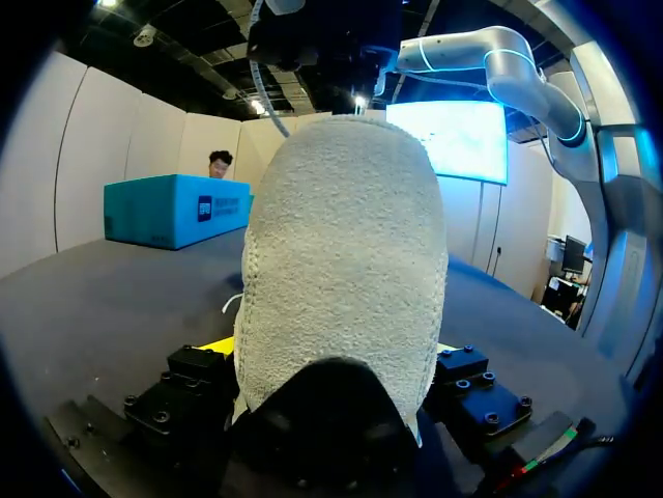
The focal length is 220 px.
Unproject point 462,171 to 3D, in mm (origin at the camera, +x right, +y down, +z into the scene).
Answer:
(976, -603, 1312)

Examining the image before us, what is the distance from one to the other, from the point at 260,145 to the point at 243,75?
97.52 inches

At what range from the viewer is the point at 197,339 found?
0.13m

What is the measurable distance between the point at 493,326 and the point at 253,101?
530.2 centimetres

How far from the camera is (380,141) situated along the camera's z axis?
0.200 ft

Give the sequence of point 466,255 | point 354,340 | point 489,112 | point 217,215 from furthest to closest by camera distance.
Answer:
point 466,255, point 489,112, point 217,215, point 354,340

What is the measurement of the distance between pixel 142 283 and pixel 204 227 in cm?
26.0

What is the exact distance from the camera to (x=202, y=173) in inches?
85.08

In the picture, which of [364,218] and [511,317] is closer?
[364,218]

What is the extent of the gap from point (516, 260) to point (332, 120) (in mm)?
2663

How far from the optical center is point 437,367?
6.9 cm

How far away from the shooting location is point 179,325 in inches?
5.67

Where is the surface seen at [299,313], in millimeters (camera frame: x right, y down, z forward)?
(-8, 16, 57)

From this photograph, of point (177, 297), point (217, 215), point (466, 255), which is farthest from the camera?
point (466, 255)

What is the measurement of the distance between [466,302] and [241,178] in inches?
111.77

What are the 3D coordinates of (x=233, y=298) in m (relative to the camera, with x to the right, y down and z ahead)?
(-0.100, 0.046, 0.209)

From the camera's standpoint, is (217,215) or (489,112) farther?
(489,112)

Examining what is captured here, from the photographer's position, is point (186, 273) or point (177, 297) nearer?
point (177, 297)

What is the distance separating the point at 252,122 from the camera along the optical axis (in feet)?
7.84

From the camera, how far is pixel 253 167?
2494 mm

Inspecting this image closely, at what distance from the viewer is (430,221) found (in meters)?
0.06

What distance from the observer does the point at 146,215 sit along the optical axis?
0.32m

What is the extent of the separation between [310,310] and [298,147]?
0.05 metres
